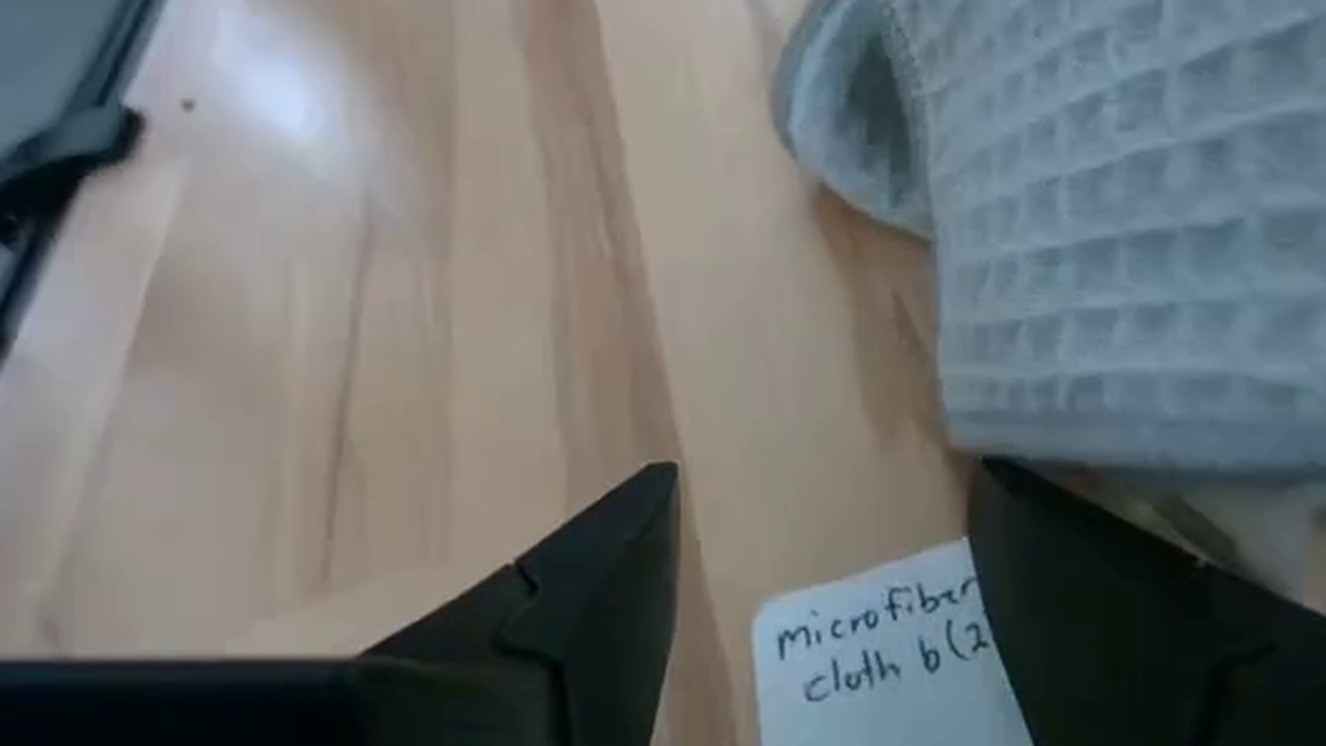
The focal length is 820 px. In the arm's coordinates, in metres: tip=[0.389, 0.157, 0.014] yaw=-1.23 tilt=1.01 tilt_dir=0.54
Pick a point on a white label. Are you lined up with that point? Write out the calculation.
White label: at (905, 666)
Where the gripper would land, going straight down: (862, 565)
Offset right in the image ~ 0.005 m
Offset up in the image ~ -0.017 m
Image right, in the arm's axes = (cos(yaw), sin(yaw)) = (cos(-1.23), sin(-1.23)) = (0.334, -0.942)
Image up, in the arm's axes = (-sin(yaw), cos(yaw)) = (0.942, 0.334)
Move = offset right * image right + offset up * image up = 0.005 * (0.334, -0.942) + (-0.017) * (0.942, 0.334) = (-0.014, -0.010) m
Goal = tip + move = (0.389, 0.157) + (-0.014, -0.010) = (0.375, 0.147) m
Length of the move = sqrt((-0.014)**2 + (-0.010)**2) = 0.017 m
Lined up (within 0.02 m)? 0.017 < 0.02, so yes
